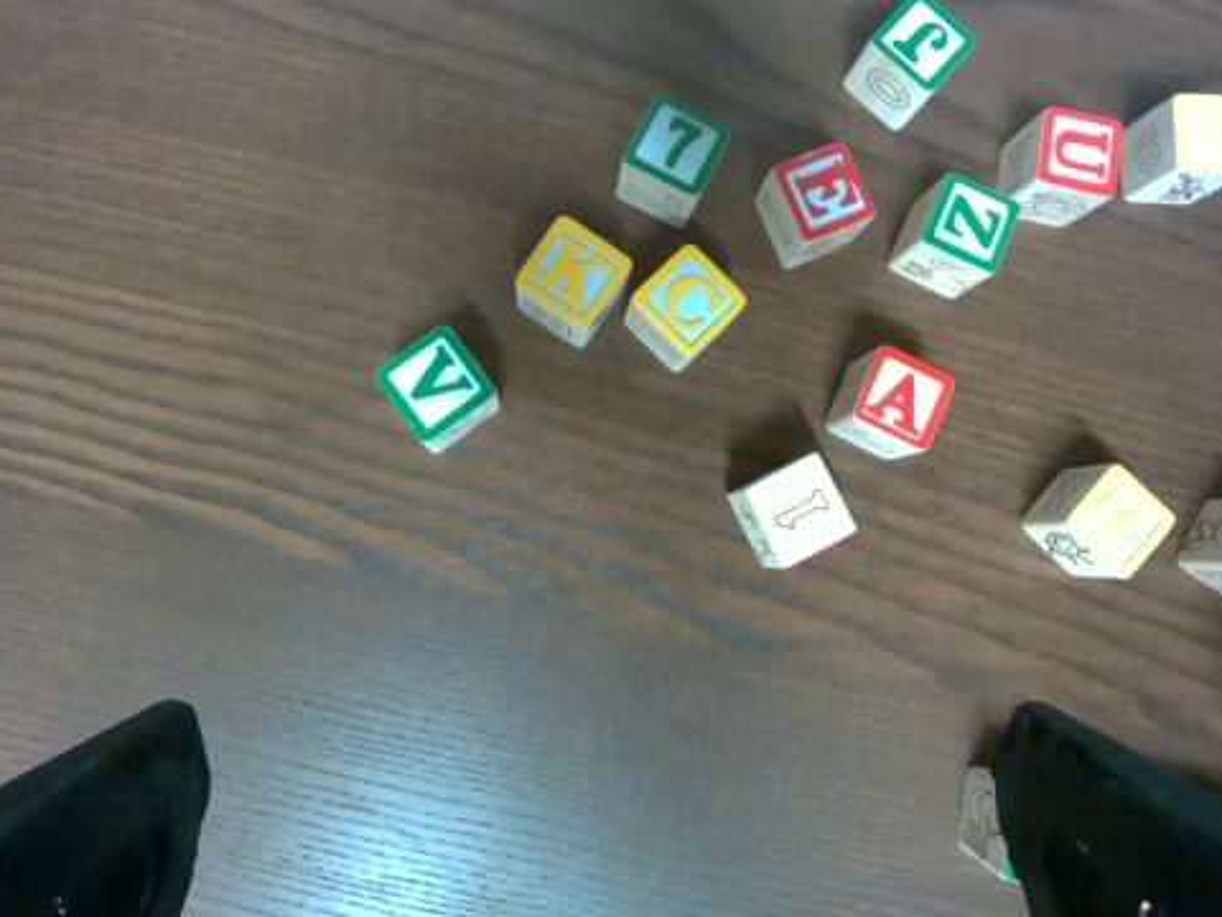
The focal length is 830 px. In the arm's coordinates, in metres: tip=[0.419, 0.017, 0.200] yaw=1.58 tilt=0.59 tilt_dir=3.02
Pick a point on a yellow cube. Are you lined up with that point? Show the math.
Yellow cube: at (686, 304)
Spot straight below the gripper: (542, 629)
Gap right in the image ≈ 0.046 m
Gap up in the image ≈ 0.112 m
Image right, in the arm's axes = (cos(yaw), sin(yaw)) = (cos(1.58), sin(1.58)) = (-0.009, 1.000)
Image up, in the arm's axes = (-sin(yaw), cos(yaw)) = (-1.000, -0.009)
Move = gap right × image right + gap up × image up = 0.046 × (-0.009, 1.000) + 0.112 × (-1.000, -0.009) = (-0.112, 0.045) m
Goal = tip + move = (0.419, 0.017) + (-0.112, 0.045) = (0.307, 0.062) m
Distance to move = √((-0.112)² + 0.045²) = 0.121 m
Lined up (within 0.02 m)? 0.121 ≥ 0.02, so no
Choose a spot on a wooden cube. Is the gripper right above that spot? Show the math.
Wooden cube: at (1101, 523)
Spot straight below the gripper: (542, 629)
Gap right in the image ≈ 0.192 m
Gap up in the image ≈ 0.038 m
Image right, in the arm's axes = (cos(yaw), sin(yaw)) = (cos(1.58), sin(1.58)) = (-0.009, 1.000)
Image up, in the arm's axes = (-sin(yaw), cos(yaw)) = (-1.000, -0.009)
Move = gap right × image right + gap up × image up = 0.192 × (-0.009, 1.000) + 0.038 × (-1.000, -0.009) = (-0.040, 0.192) m
Goal = tip + move = (0.419, 0.017) + (-0.040, 0.192) = (0.379, 0.209) m
Distance to move = √((-0.040)² + 0.192²) = 0.196 m
Lined up (within 0.02 m)? 0.196 ≥ 0.02, so no
